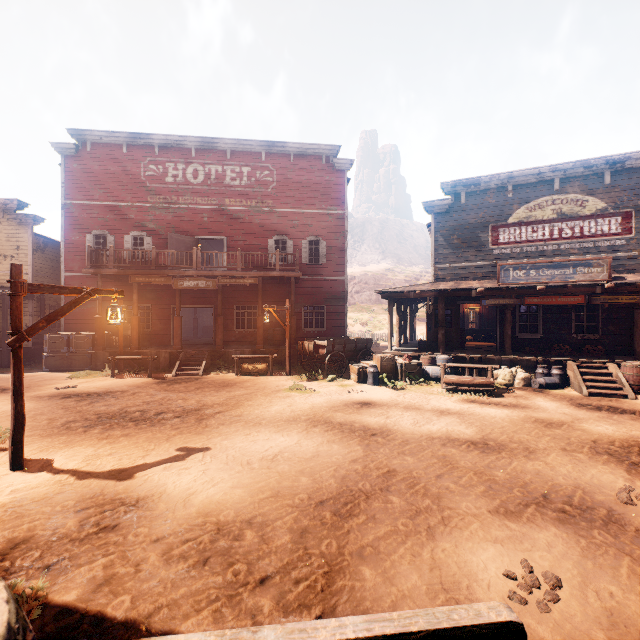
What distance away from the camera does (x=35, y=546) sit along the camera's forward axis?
3.50 meters

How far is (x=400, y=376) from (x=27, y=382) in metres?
14.6

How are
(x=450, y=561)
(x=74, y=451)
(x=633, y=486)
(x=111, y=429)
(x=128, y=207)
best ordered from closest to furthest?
(x=450, y=561) < (x=633, y=486) < (x=74, y=451) < (x=111, y=429) < (x=128, y=207)

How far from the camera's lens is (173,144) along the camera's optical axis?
18297 millimetres

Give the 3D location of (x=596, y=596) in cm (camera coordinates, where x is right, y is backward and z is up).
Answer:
(247, -285, -247)

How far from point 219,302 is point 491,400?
12483mm

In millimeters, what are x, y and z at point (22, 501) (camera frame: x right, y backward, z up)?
(-4056, -4363, -2475)

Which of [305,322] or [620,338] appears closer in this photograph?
[620,338]

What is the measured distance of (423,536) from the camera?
3641mm

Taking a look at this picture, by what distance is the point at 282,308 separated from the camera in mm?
13836

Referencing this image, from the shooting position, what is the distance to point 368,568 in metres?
3.17

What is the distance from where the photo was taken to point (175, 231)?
1842 centimetres

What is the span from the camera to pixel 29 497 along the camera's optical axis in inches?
175

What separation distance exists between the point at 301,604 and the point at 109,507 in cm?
298

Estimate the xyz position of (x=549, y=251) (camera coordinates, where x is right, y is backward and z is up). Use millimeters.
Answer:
(9811, -13680, 2928)

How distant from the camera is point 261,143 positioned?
1866 centimetres

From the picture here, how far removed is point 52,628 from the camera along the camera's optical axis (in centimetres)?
256

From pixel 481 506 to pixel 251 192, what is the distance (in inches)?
740

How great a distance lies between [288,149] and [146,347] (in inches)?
545

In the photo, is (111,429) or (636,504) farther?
(111,429)

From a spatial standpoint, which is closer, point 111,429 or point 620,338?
point 111,429

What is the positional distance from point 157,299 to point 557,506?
19.1 meters

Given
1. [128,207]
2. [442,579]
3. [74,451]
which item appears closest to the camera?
[442,579]
